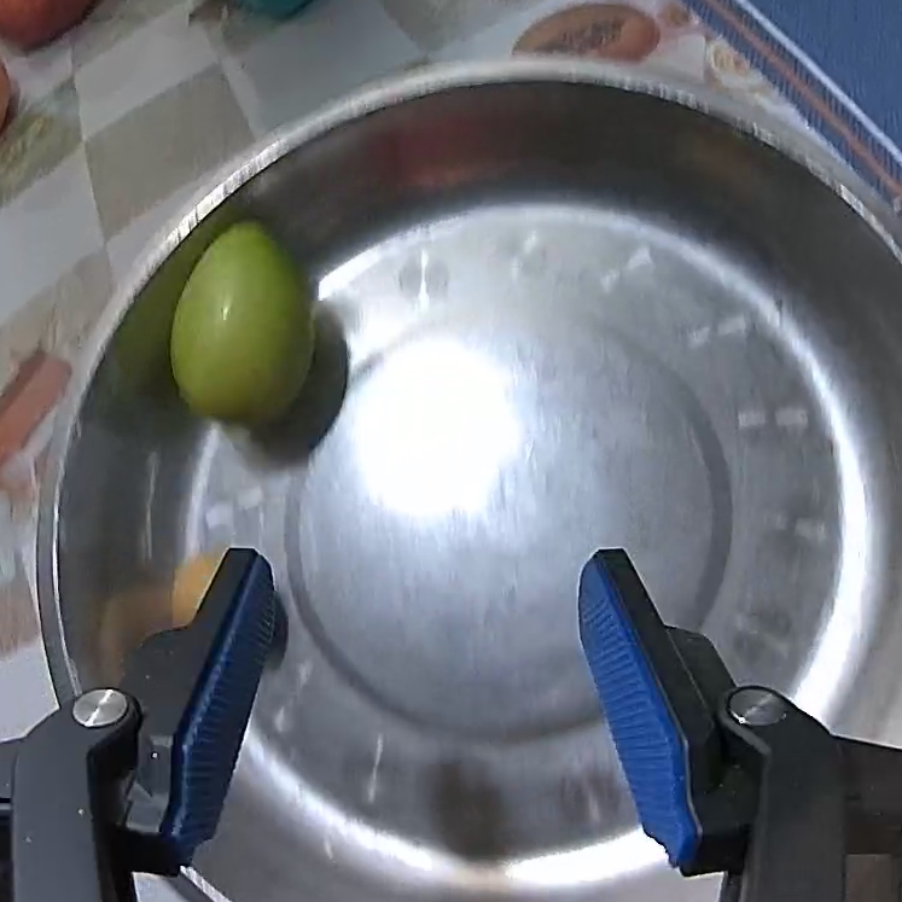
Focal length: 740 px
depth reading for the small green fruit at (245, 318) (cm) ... 18.0
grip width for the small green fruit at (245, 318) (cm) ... 3.7
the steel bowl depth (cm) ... 18.9
